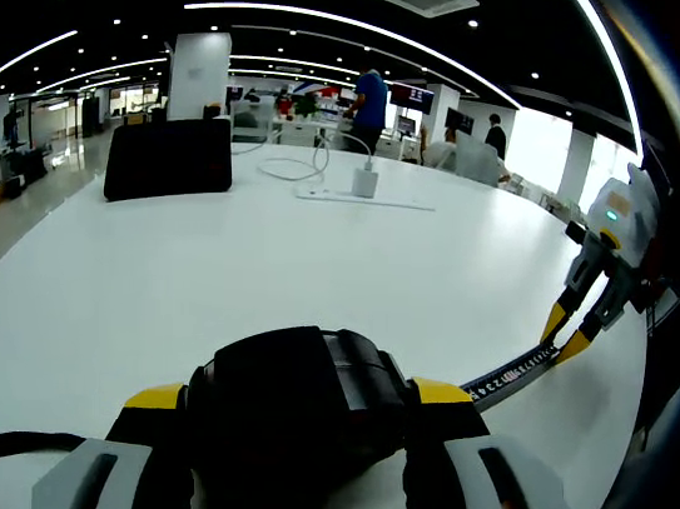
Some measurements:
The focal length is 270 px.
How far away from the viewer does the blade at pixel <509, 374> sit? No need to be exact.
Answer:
17 centimeters
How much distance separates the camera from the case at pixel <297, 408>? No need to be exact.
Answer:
6 centimeters
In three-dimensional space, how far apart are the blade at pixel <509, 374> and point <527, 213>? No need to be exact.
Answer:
106 centimeters
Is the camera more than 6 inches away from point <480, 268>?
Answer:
Yes
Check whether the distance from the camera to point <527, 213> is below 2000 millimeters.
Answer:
Yes
